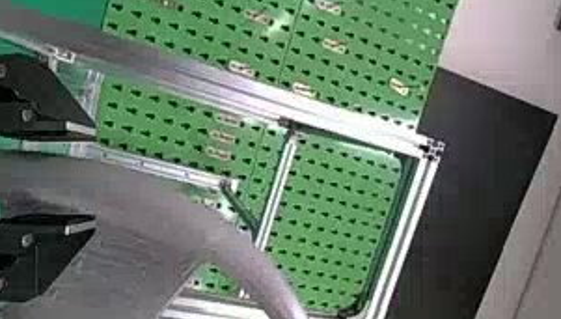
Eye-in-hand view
<question>Distance of the surface at (336, 53) from the lens, in m? Round it. Tell me briefly.</question>
<answer>Depth: 1.2 meters.</answer>
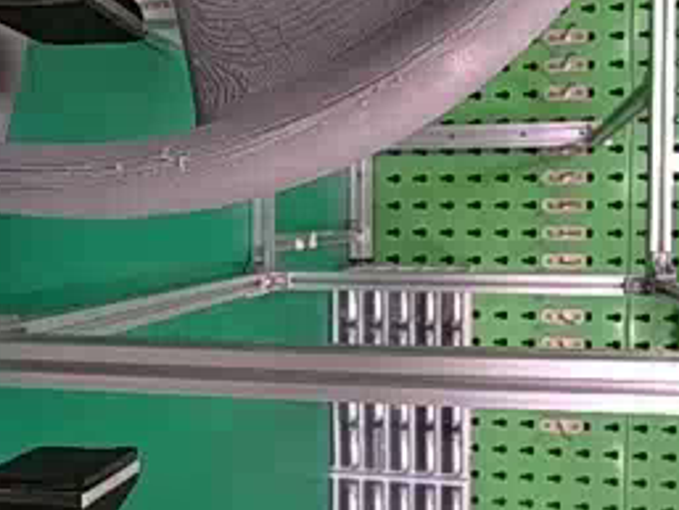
<question>Distance of the surface at (466, 191) from the lens, in m? Round it. Tell me briefly.</question>
<answer>Depth: 1.0 meters.</answer>
